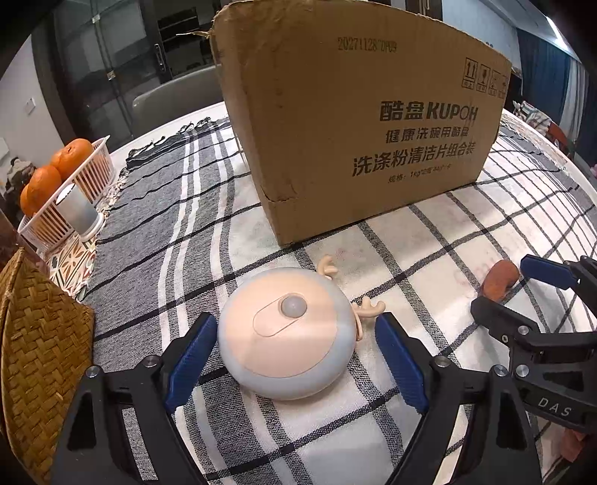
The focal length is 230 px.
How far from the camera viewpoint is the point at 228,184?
0.221 metres

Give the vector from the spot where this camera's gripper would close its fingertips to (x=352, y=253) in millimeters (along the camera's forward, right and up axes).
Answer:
(23, 39, 35)

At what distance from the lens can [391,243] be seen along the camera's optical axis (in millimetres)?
156

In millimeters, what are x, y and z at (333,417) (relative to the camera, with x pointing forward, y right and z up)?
(94, 19, -83)

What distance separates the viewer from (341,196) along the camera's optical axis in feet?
0.460

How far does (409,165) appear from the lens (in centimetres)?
13.8

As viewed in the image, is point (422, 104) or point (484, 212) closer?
point (422, 104)

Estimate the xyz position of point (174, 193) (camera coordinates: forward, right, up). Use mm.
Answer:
(228, -137, 69)

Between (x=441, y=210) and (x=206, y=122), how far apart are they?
16.84 inches

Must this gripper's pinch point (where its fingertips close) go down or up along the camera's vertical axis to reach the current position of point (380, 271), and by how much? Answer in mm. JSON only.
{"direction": "up", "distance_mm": 23}

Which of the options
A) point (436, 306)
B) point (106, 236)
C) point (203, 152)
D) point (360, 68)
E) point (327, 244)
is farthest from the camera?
point (203, 152)

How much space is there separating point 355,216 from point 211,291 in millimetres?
115

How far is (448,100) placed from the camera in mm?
99

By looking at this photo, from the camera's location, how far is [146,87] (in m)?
1.042

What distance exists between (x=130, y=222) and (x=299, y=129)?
0.223m

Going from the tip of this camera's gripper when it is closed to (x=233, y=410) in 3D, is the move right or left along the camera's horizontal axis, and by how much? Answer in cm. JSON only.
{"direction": "left", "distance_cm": 3.4}

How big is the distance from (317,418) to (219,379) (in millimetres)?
58

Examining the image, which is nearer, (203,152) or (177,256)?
(177,256)

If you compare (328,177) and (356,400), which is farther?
(328,177)

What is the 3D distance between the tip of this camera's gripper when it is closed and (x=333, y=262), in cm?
4.4

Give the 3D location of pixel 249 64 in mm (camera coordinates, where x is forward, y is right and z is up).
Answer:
(65, -18, 73)

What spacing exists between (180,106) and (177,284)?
572mm

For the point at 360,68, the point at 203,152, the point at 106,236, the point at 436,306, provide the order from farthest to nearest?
the point at 203,152 > the point at 106,236 > the point at 436,306 > the point at 360,68

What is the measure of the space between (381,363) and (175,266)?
0.525ft

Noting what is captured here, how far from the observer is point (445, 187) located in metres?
0.175

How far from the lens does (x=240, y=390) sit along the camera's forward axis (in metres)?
0.107

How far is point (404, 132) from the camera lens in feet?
0.372
